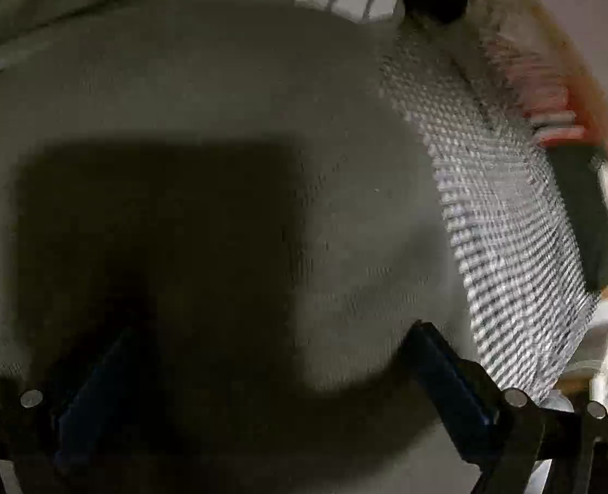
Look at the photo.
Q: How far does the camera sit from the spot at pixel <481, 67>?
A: 573 millimeters
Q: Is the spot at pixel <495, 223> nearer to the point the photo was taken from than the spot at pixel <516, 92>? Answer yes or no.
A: yes
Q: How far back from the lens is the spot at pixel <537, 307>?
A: 376 millimeters
